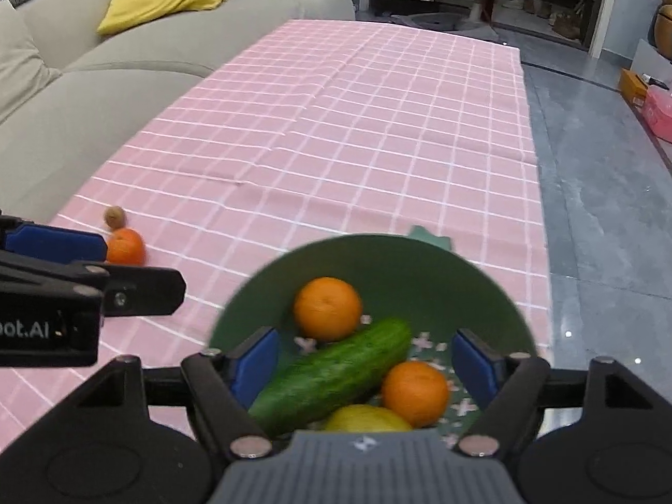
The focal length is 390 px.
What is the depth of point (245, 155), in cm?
46.1
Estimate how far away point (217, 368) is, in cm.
9.5
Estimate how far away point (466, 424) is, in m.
0.248
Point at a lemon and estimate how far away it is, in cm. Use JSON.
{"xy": [367, 420], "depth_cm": 20.2}
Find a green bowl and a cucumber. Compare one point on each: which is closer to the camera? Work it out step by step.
Green bowl: at (424, 267), depth ≈ 26.8 cm
Cucumber: at (336, 373), depth ≈ 21.9 cm
Compare the depths: 21.9 < 26.8
Closer: cucumber
